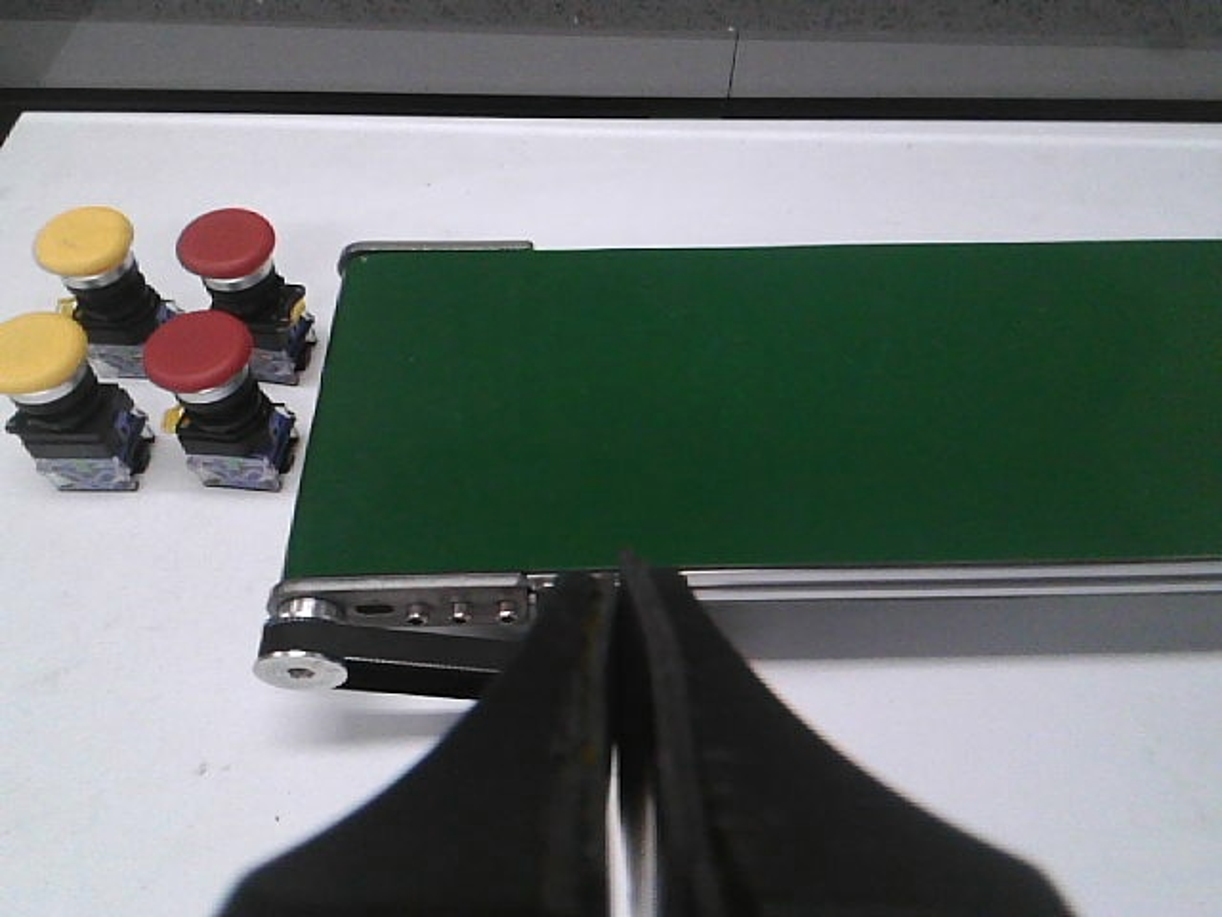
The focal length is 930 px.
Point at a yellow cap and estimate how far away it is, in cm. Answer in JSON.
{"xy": [86, 239], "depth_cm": 37.9}
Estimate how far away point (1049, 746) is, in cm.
33.8
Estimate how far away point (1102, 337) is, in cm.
36.3
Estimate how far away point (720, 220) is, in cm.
50.6
